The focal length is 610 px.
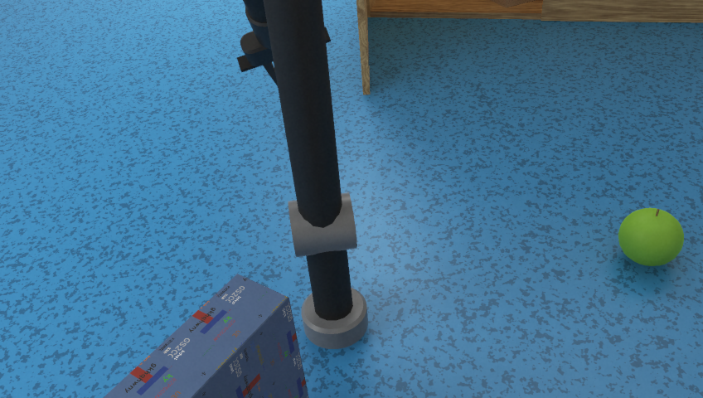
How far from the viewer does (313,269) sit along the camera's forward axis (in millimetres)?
674

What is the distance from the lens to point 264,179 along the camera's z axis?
1.020 meters

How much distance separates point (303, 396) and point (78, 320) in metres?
0.379

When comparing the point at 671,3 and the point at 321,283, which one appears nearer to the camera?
the point at 321,283

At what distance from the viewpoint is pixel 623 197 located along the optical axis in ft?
2.990

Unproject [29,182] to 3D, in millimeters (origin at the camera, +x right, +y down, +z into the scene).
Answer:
(-562, -30, 1069)

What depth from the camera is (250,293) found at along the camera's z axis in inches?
20.21

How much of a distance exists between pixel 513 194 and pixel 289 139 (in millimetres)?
485

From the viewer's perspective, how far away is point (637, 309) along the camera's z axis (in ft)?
2.430

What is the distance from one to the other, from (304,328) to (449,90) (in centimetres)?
65.6

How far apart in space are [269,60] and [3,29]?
1.249 meters

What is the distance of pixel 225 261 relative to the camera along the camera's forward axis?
0.866 meters

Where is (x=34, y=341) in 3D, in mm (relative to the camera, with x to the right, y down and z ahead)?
(-400, 180, 774)

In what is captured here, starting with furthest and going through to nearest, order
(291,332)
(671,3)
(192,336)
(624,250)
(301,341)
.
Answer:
1. (671,3)
2. (624,250)
3. (301,341)
4. (291,332)
5. (192,336)

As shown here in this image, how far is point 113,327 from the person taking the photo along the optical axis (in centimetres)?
78.2

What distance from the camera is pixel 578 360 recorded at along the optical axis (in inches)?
27.14

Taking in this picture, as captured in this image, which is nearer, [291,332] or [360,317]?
[291,332]

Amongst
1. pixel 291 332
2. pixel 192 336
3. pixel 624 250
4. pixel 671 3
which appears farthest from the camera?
pixel 671 3

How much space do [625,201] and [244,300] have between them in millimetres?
638

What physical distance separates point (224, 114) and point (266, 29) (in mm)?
487

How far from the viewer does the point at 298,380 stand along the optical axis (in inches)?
22.18

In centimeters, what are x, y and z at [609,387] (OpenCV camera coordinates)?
(27.7, 20.3, 65.9)

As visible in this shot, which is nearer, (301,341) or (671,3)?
(301,341)
